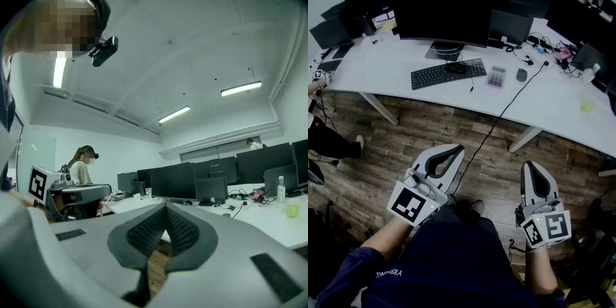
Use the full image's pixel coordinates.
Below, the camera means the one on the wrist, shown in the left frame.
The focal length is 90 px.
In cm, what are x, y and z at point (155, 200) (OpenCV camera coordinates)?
(0.9, 64.4, 117.2)

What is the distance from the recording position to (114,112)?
3049mm

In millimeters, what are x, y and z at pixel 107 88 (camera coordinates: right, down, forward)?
(-1343, -1833, 2159)

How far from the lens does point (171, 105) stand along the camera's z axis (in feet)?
10.149

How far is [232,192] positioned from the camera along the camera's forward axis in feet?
2.567

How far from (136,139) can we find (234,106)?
13.382ft

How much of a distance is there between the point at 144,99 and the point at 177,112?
118.7cm

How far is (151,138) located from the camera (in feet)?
14.154

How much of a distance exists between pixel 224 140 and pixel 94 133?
4444 mm

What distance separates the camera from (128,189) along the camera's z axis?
140.5cm

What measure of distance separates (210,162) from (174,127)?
359.4cm

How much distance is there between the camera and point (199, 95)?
8.060ft

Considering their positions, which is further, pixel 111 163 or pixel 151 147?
pixel 151 147

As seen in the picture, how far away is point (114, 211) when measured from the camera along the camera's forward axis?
92.2 centimetres

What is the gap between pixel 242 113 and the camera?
2.211m

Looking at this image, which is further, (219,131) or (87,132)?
(219,131)

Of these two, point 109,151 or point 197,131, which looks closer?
point 109,151

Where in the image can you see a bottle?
[281, 189]

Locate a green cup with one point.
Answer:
(293, 209)
